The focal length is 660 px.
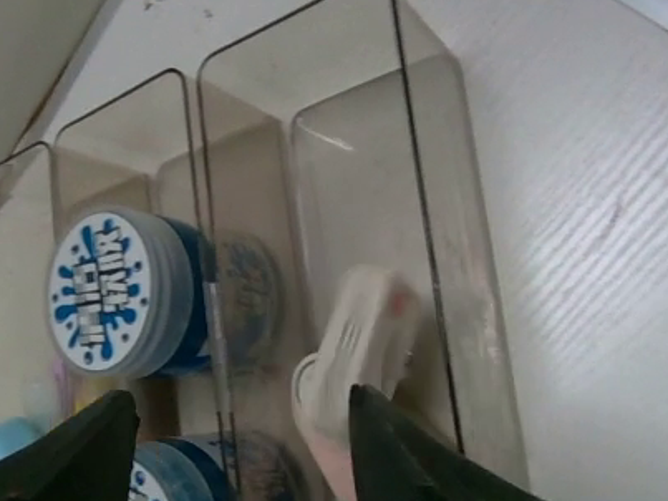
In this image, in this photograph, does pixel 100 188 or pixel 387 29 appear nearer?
pixel 387 29

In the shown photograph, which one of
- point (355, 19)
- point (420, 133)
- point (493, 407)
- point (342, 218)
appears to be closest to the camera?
point (420, 133)

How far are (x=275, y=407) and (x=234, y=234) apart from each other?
0.217ft

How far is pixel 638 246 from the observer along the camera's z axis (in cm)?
22.0

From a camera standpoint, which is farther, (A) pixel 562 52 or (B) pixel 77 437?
(A) pixel 562 52

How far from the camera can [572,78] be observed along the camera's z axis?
0.24m

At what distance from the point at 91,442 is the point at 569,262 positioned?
174mm

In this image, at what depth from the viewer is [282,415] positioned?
0.24m

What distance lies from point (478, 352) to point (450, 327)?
0.118ft

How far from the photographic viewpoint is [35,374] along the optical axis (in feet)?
1.02

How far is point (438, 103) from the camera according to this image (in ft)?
0.81

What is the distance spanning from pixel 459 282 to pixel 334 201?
78 mm

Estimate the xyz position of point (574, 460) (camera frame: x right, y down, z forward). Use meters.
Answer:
(0.079, 0.069, 0.217)

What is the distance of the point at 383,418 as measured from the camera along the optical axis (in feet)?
0.39

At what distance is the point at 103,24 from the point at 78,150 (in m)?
0.15

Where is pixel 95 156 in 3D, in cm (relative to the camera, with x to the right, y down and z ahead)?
(-10.5, -4.1, 28.3)

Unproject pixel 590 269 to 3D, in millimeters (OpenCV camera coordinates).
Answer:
(84, 7, 226)

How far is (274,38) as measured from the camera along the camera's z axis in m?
0.25

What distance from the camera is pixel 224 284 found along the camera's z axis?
0.745 ft

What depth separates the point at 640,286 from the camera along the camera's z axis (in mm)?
218

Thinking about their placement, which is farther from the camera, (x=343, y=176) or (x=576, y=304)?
(x=343, y=176)

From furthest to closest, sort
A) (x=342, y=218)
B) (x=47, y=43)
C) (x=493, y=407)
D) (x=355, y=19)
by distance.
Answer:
(x=47, y=43)
(x=342, y=218)
(x=355, y=19)
(x=493, y=407)

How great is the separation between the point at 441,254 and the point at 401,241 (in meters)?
0.06
